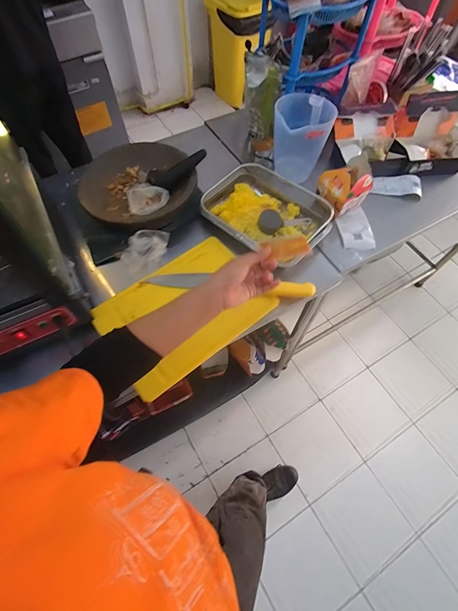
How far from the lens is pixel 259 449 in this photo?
1.37 m

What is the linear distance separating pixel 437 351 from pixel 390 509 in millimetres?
834

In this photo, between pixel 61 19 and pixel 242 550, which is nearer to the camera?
pixel 242 550

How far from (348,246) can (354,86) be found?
1.725 feet

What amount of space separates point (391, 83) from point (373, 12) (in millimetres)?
254

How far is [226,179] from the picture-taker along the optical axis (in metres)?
0.81

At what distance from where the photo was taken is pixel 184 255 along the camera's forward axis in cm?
73.7

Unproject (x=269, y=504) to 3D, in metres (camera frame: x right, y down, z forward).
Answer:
(0.164, 0.815, 1.241)

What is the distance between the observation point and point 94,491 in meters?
0.24

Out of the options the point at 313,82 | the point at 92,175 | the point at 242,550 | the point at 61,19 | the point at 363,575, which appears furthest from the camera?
the point at 61,19

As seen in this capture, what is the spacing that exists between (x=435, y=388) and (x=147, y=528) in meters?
1.69

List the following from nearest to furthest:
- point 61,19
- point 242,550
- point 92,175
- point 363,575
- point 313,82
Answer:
1. point 242,550
2. point 92,175
3. point 313,82
4. point 363,575
5. point 61,19

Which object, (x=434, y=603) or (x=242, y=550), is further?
(x=434, y=603)

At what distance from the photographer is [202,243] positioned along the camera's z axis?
759 millimetres

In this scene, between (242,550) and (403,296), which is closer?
(242,550)

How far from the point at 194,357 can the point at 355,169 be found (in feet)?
2.09

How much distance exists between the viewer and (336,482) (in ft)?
4.32

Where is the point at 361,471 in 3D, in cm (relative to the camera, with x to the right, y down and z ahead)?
(57.8, 72.3, 132.4)

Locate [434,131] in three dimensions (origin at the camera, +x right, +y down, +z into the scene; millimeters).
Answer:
(614, -518, 905)

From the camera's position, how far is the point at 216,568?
33.3cm

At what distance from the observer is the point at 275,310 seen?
690mm

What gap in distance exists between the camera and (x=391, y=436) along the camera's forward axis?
4.631ft

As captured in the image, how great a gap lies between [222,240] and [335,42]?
2.329ft
